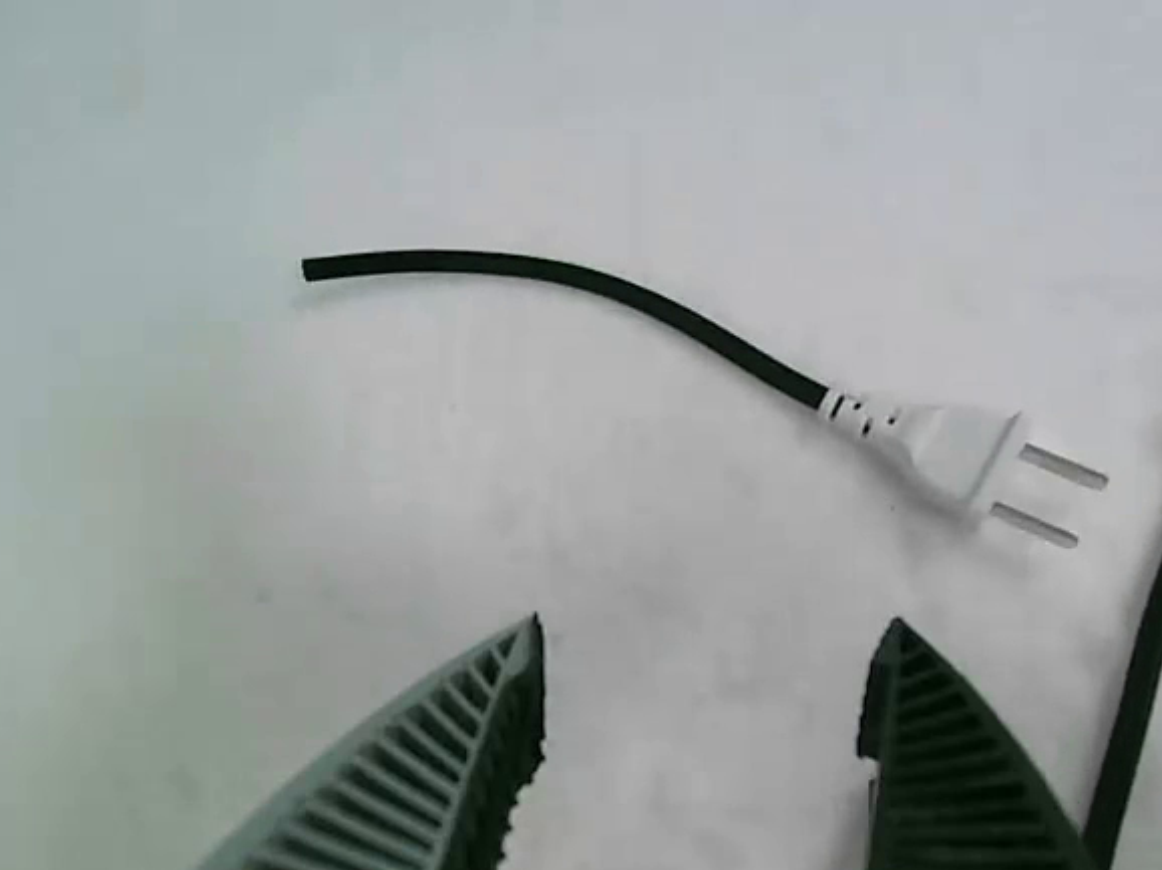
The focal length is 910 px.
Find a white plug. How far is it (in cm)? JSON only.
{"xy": [959, 451], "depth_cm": 17.4}
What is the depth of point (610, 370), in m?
0.206
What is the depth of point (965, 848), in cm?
9.1
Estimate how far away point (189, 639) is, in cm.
20.5
